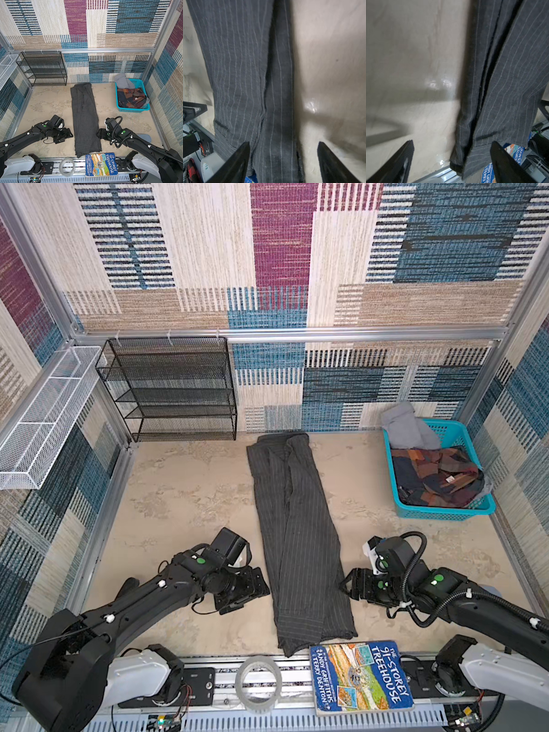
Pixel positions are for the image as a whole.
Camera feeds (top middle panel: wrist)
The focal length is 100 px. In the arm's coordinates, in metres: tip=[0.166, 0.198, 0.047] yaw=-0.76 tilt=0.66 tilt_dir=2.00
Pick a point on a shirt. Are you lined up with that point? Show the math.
Shirt: at (242, 71)
Where the gripper would land if lowered vertically: (292, 138)
Gap right in the image ≈ -0.071 m
Gap up in the image ≈ 0.063 m
Image right, in the arm's axes = (cos(yaw), sin(yaw)) = (cos(-0.76), sin(-0.76)) = (0.725, -0.689)
Image up, in the arm's axes = (-sin(yaw), cos(yaw)) = (0.689, 0.725)
Move = gap right * image right + gap up * image up = -0.071 * (0.725, -0.689) + 0.063 * (0.689, 0.725) = (-0.008, 0.095) m
Target = tip + move = (0.166, 0.198) + (-0.008, 0.095) = (0.158, 0.293) m
Distance to move = sqrt((-0.008)^2 + 0.095^2) = 0.095 m
Lined up (within 0.02 m)? 0.095 >= 0.02, so no
